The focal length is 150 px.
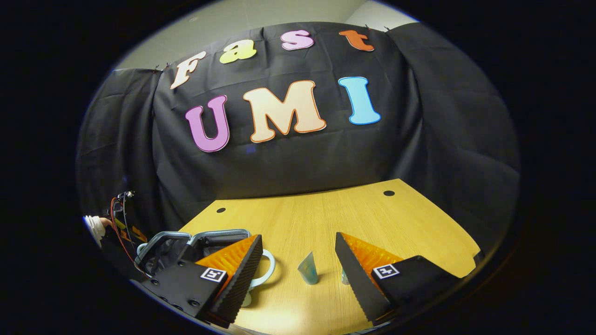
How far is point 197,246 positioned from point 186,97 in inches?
36.71

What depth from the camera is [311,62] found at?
23.21 inches

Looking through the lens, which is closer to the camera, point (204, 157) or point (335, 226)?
point (335, 226)

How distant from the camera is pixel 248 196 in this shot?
822 mm

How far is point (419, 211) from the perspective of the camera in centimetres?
41.1

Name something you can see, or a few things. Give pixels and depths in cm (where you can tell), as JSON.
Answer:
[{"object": "suitcase", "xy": [186, 244], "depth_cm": 32.3}, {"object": "white sleeve", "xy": [95, 228]}, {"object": "small teal skin care tube", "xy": [308, 269], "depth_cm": 23.3}]

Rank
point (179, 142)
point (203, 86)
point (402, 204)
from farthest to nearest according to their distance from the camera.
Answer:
point (179, 142)
point (203, 86)
point (402, 204)

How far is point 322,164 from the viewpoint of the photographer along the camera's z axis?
2.387 ft

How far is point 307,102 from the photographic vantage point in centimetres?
64.9

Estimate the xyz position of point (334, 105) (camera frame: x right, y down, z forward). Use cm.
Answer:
(17.9, -37.1, 64.7)

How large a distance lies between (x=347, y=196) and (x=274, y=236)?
0.396 m

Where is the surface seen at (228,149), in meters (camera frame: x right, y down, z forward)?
(-0.365, -0.137, 0.716)

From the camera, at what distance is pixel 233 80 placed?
0.618 meters

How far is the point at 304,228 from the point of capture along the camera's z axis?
1.652ft

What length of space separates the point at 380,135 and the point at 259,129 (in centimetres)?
61.9

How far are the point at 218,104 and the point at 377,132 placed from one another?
2.769ft

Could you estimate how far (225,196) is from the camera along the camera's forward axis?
836 mm

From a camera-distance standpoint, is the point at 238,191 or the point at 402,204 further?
the point at 238,191
